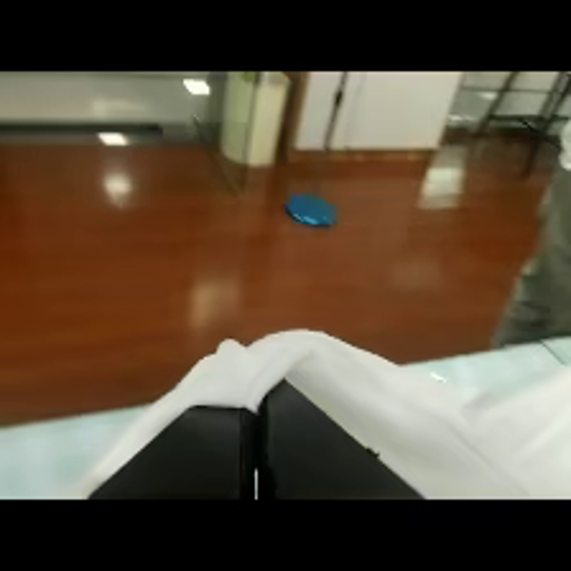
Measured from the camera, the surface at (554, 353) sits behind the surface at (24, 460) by 33 cm.
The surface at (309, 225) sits 289 cm from the camera.
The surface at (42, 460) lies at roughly 79 cm from the camera.
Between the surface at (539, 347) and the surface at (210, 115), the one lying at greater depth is the surface at (210, 115).
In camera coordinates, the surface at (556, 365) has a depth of 109 cm.
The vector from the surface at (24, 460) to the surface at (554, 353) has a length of 90 cm.
